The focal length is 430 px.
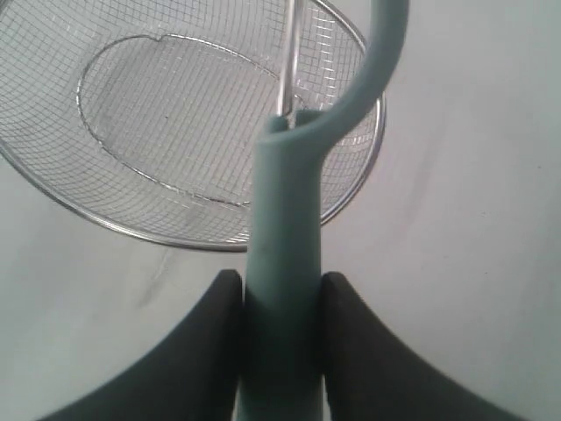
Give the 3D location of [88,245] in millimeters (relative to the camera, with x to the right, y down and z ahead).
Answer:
(-151, 41, 343)

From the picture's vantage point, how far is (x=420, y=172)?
321mm

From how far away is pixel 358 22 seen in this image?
13.97 inches

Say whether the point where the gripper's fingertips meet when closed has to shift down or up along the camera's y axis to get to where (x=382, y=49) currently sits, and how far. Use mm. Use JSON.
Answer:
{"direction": "up", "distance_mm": 69}

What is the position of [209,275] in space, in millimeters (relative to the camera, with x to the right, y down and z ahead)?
(-53, 62, 324)

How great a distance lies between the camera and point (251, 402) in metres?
0.100

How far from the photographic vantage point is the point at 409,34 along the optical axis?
1.140 feet

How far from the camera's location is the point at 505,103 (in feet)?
1.066

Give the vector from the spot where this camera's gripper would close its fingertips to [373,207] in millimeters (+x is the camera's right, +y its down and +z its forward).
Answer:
(70, -21, 199)

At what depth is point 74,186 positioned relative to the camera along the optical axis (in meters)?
0.354

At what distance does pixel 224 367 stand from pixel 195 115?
0.286 m

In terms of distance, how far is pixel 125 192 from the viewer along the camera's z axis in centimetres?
34.7

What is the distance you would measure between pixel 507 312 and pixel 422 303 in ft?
0.181

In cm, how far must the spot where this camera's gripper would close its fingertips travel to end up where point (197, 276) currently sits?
21.6

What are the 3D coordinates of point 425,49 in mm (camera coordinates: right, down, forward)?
(115, -113, 343)

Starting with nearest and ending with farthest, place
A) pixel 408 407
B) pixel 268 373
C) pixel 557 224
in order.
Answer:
pixel 408 407 < pixel 268 373 < pixel 557 224

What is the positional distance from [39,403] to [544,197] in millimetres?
392

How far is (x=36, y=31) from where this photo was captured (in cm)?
39.0

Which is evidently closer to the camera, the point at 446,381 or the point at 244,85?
the point at 446,381

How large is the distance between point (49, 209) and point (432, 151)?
30.7 centimetres

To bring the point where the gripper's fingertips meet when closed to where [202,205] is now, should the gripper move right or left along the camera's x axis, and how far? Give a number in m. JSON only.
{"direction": "left", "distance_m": 0.060}

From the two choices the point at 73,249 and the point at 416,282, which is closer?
the point at 416,282

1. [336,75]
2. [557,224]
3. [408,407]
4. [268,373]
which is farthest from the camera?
[336,75]

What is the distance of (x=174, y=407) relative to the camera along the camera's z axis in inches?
2.35

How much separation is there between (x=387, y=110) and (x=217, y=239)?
0.534 ft

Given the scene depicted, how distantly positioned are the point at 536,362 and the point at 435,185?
5.18 inches
